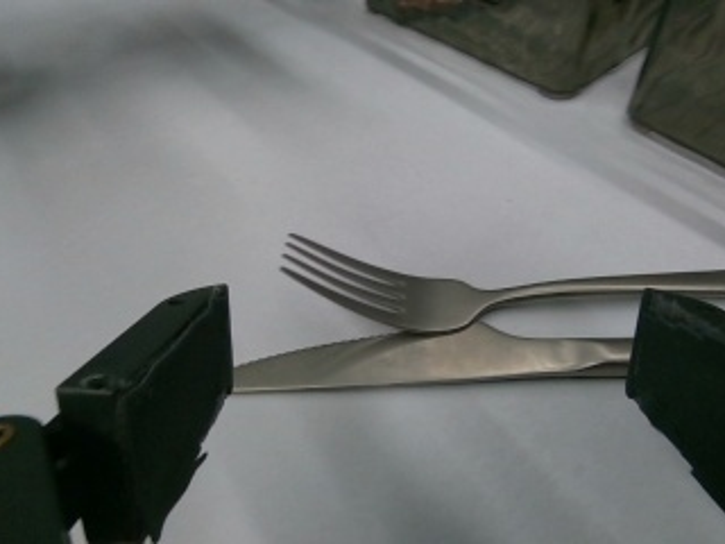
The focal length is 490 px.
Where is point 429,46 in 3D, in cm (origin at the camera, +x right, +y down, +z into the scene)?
(3.6, -11.9, 25.8)

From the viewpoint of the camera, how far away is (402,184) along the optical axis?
197 millimetres

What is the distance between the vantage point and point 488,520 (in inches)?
4.69

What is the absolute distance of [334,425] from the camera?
0.461 ft

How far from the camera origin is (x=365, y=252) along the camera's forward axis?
0.585ft

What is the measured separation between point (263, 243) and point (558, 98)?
0.472 ft

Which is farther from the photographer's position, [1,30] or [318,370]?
[1,30]

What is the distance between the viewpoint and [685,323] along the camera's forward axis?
0.239 feet

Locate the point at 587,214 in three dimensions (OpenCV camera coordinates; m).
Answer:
(0.081, -0.021, 0.173)

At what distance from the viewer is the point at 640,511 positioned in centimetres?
11.5

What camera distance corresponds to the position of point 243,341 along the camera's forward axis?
0.533 feet

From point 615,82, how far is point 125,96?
0.25m

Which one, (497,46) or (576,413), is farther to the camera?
(497,46)

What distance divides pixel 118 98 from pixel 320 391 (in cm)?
21.8

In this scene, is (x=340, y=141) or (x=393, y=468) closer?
(x=393, y=468)

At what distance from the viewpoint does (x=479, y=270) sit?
0.17 meters

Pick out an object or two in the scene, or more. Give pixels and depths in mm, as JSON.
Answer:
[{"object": "fork", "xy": [433, 300], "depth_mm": 159}, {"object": "knife", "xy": [411, 361], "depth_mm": 148}]

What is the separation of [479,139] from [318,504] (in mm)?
153
